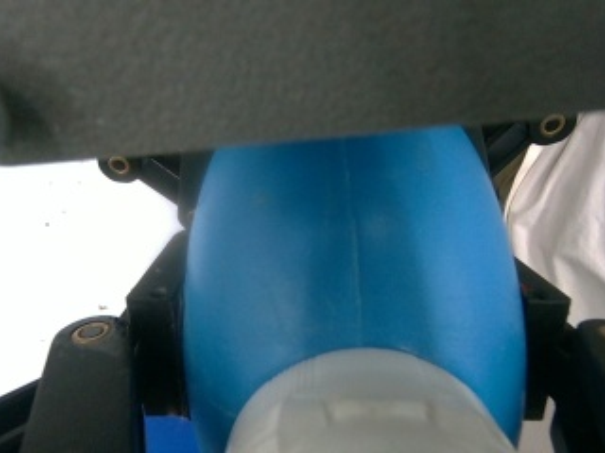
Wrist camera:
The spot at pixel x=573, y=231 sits 37.0 cm from the camera.
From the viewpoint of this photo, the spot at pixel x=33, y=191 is 30.3 cm away.
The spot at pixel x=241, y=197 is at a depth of 7.3 cm.
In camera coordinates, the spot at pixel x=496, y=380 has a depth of 6.8 cm.
